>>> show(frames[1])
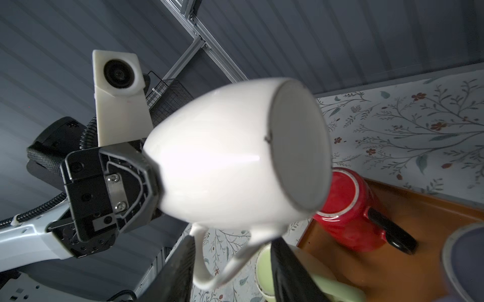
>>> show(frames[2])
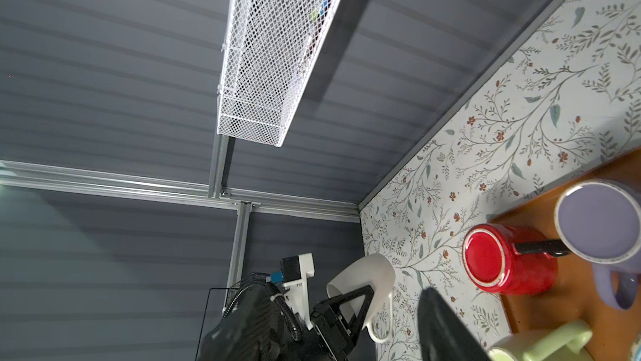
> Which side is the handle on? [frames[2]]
right
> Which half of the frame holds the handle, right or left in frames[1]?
right
